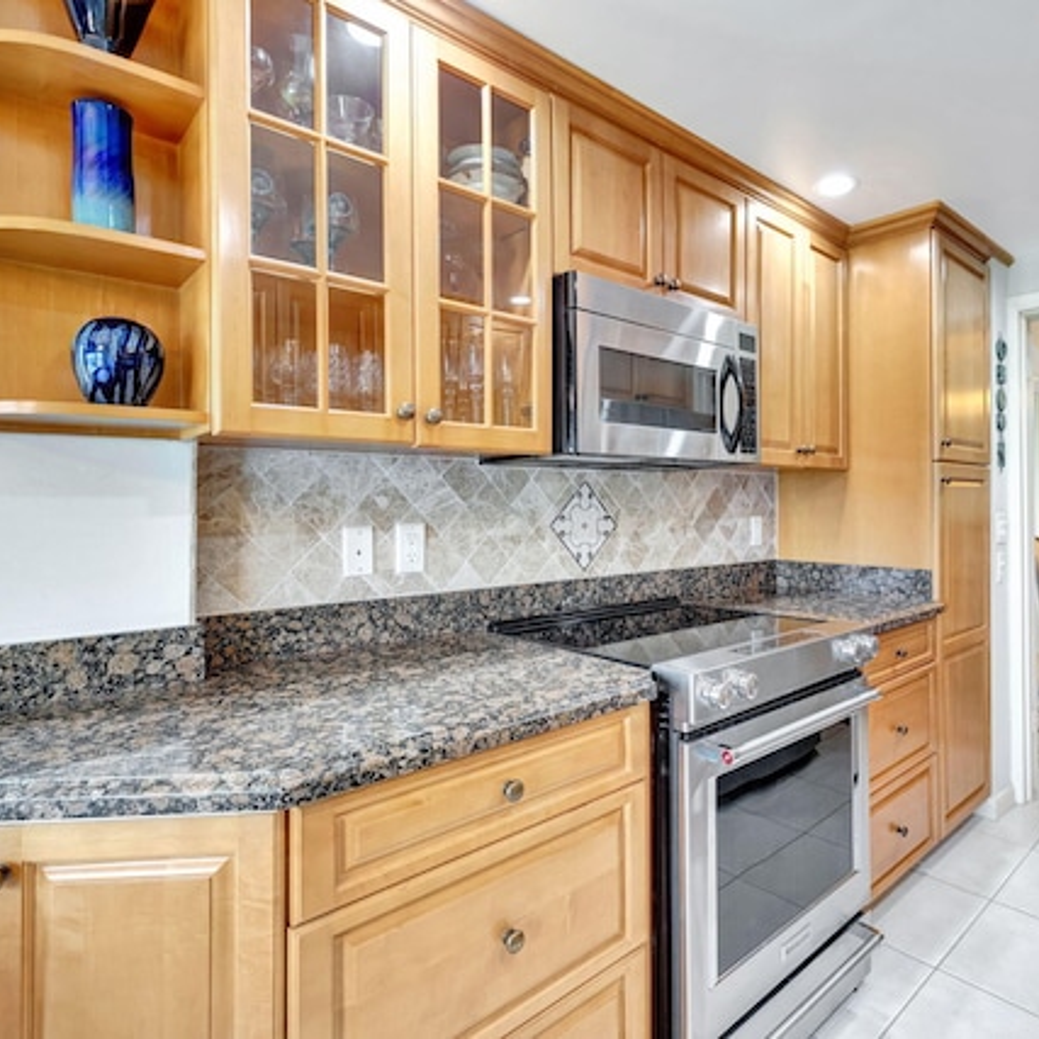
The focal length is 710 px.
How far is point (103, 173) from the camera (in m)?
1.19
